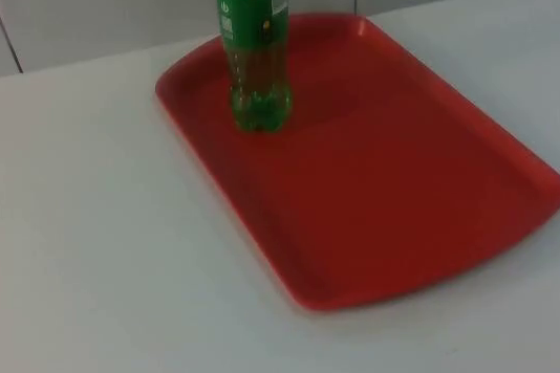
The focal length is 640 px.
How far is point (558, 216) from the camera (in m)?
0.541
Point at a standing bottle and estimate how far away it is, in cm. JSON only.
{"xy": [257, 65], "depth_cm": 57.0}
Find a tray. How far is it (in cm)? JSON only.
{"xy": [403, 199], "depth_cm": 55.9}
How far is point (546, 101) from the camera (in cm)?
64.2
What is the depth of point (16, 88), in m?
0.706
